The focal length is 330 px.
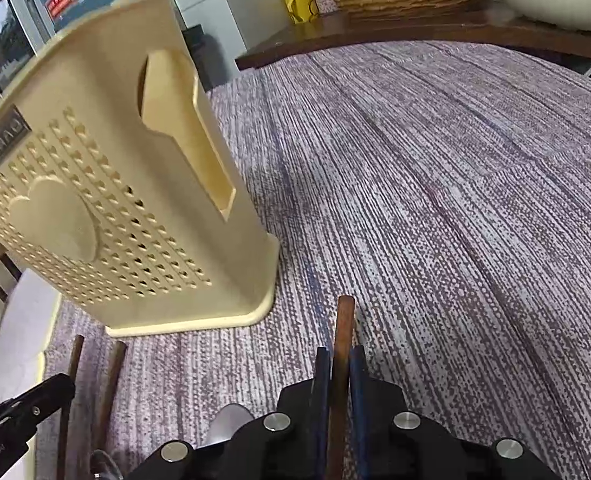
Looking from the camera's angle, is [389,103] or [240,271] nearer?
[240,271]

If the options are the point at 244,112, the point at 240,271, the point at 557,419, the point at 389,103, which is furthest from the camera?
the point at 244,112

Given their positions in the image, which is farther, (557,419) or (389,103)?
(389,103)

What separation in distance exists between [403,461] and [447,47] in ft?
1.555

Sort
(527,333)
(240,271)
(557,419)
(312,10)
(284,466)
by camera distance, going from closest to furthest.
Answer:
(284,466) < (557,419) < (527,333) < (240,271) < (312,10)

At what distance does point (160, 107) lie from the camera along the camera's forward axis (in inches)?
4.11

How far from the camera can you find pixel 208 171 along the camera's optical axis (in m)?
0.138

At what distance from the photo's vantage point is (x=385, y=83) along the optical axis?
1.054ft

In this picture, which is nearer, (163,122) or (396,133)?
(163,122)

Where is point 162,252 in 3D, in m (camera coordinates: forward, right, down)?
(0.134, -0.057, 0.004)

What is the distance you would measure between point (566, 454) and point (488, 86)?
317mm

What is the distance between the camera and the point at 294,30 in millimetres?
759

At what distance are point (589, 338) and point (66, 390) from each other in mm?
281

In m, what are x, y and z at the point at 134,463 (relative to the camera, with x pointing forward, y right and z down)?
(0.133, -0.091, 0.114)

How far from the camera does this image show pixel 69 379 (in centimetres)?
16.2

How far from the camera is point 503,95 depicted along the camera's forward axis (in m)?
0.246

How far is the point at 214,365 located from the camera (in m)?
0.160

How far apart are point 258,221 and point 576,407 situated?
0.595ft

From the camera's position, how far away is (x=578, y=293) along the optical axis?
0.113 m

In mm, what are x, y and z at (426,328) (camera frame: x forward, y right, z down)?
(135, 57, 39)

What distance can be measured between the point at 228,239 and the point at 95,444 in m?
0.151

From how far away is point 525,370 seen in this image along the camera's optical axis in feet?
0.341

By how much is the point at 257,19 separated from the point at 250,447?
958mm
